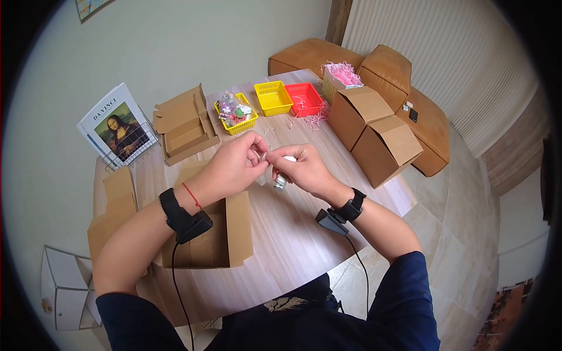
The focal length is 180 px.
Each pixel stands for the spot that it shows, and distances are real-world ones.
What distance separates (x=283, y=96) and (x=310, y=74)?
249mm

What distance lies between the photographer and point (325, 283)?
0.54 m

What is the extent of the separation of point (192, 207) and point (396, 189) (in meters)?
0.61

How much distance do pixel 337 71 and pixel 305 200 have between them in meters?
0.49

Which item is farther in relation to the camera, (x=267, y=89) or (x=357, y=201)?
(x=267, y=89)

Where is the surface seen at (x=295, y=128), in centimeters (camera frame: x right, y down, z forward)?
(5.7, -17.9, 61.8)

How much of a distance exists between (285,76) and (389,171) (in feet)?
2.10

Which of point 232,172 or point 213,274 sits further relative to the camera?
point 213,274

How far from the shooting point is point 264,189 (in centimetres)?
52.1

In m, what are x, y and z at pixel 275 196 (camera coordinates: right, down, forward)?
(-0.009, 0.050, 0.515)

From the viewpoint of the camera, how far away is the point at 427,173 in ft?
4.39

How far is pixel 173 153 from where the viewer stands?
0.52 meters

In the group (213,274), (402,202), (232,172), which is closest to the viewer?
(232,172)

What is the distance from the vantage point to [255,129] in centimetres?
61.7

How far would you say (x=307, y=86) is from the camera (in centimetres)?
66.2

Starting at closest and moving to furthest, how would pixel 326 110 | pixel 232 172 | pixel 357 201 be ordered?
pixel 232 172 < pixel 357 201 < pixel 326 110

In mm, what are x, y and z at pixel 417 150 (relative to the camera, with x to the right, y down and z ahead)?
(410, -83, 417)

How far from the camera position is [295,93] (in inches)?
27.30

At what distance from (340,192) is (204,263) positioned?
383mm

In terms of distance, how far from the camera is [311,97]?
68.9cm

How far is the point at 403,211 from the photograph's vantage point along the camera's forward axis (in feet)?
1.65

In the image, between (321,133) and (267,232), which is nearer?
(267,232)

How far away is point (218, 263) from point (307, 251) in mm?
239
